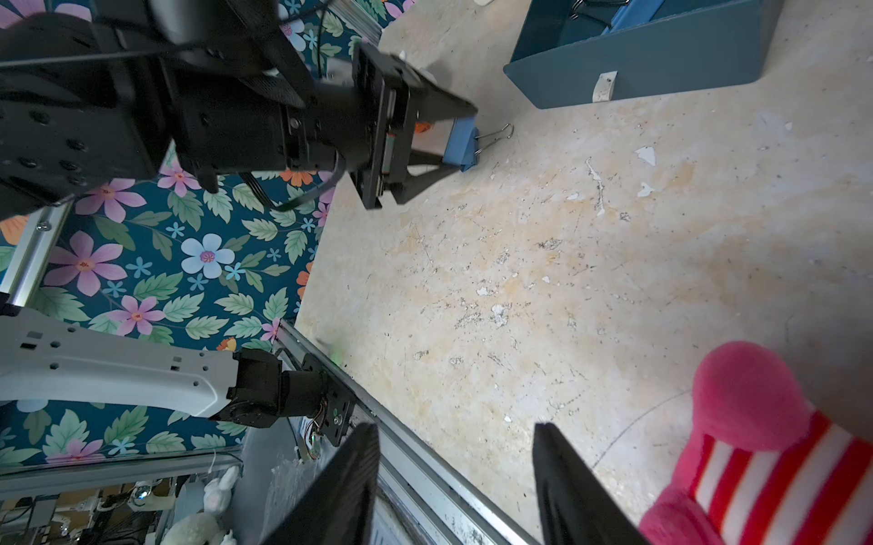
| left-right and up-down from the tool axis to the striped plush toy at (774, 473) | right: 5.0 in and down: 1.4 in |
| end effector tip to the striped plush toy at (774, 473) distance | 5.2 in |
